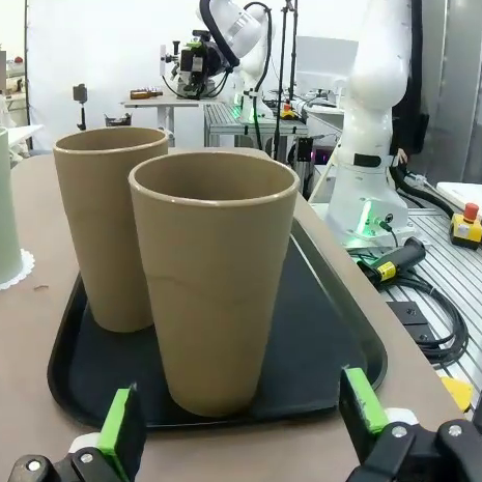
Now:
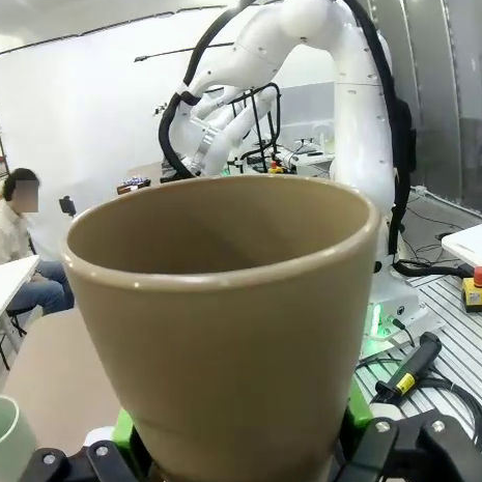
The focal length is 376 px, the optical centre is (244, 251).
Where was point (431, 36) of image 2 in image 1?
[466, 38]
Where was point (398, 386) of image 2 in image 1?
[379, 269]
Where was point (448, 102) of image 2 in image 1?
[467, 102]
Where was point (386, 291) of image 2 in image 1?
[378, 193]
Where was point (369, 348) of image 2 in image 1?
[351, 243]
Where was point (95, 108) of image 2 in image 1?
[126, 23]
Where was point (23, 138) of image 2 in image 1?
[48, 37]
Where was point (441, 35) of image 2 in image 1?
[475, 39]
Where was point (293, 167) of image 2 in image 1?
[305, 113]
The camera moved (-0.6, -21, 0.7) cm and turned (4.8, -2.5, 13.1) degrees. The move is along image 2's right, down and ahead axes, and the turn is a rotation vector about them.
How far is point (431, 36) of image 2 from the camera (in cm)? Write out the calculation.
Match in image 1: (466, 38)
Lens distortion: too large to triangulate
Depth ≈ 251.6 cm
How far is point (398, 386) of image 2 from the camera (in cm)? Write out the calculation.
Match in image 1: (379, 269)
Lens distortion: too large to triangulate
Depth ≈ 58.6 cm
